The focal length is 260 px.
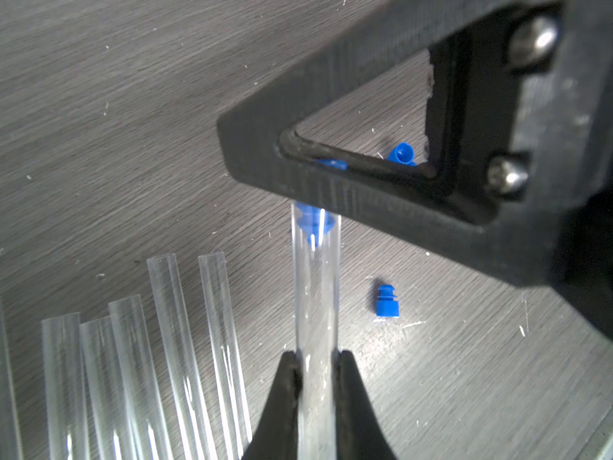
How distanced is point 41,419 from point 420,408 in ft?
0.761

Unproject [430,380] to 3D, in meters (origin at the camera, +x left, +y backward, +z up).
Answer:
(-0.092, -0.192, -0.104)

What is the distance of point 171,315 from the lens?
0.161 m

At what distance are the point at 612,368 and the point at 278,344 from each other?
0.972 ft

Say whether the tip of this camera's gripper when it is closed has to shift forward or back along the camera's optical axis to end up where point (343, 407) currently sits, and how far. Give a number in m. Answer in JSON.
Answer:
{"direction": "back", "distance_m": 0.030}

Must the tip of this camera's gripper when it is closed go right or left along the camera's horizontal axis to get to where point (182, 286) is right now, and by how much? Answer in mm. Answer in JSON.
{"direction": "left", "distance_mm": 80}

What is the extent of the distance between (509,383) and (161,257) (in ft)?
0.899

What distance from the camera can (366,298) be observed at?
189 mm

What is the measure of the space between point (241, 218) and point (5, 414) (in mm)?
158

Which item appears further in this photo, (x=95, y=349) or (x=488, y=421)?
(x=488, y=421)

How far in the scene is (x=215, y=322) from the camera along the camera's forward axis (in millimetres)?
166

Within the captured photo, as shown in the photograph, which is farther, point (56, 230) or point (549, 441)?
point (549, 441)

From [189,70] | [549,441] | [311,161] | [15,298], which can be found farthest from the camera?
[549,441]

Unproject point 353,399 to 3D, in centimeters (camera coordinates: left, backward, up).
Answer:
(-1.2, -6.6, -4.0)

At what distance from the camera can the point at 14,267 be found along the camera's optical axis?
0.148 m

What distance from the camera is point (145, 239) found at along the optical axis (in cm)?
16.4

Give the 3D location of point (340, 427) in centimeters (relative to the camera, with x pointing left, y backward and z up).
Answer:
(-0.8, -6.4, -4.5)

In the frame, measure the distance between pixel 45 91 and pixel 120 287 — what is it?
0.128m

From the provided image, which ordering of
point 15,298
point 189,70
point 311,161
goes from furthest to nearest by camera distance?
point 189,70
point 15,298
point 311,161

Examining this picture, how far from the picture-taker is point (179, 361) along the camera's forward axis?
159 millimetres

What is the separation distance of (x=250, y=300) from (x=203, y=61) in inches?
6.47

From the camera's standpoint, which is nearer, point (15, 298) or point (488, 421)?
point (15, 298)

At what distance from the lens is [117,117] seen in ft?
0.557

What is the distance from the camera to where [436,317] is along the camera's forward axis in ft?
0.652

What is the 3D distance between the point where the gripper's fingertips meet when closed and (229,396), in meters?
0.095

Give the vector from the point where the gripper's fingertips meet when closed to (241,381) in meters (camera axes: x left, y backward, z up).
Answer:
(0.042, -0.068, -0.041)

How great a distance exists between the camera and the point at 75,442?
14.5cm
